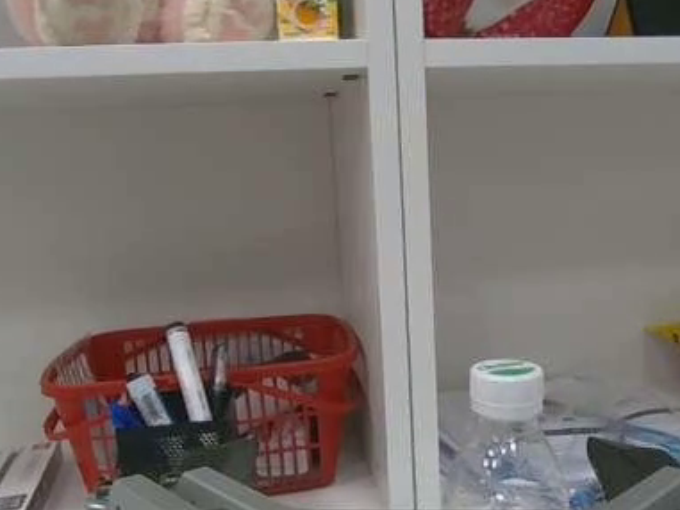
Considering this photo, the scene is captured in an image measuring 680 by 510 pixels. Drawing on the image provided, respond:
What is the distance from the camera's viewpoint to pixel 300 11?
484 mm

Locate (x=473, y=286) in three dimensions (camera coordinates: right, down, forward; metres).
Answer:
(0.141, 0.033, 0.729)

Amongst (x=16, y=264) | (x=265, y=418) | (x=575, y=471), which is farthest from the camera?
(x=16, y=264)

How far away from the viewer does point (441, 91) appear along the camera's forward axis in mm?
624

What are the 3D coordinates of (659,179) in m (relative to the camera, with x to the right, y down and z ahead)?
(0.345, -0.082, 0.736)

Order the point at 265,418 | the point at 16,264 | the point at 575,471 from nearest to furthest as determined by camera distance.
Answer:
1. the point at 575,471
2. the point at 265,418
3. the point at 16,264

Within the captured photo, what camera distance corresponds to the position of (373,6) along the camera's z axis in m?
0.45

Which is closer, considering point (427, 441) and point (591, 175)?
point (427, 441)

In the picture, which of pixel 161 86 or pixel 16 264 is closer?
pixel 161 86

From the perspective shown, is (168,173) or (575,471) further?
(168,173)

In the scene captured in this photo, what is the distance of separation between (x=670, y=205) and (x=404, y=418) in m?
0.44

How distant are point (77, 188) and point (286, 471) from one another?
327mm

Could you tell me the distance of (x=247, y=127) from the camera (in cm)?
67.8

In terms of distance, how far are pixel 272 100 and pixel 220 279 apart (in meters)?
0.18

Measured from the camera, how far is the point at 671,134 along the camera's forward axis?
729 mm

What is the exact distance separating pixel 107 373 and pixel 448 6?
1.504 feet

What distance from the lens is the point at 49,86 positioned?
480 mm

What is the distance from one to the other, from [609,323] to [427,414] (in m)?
0.35

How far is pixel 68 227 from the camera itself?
67.1cm

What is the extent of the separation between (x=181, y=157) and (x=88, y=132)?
8.4 cm

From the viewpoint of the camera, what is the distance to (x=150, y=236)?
26.80 inches

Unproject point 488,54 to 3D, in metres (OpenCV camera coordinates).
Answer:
(0.099, -0.133, 0.465)

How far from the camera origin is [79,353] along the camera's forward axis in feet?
2.08
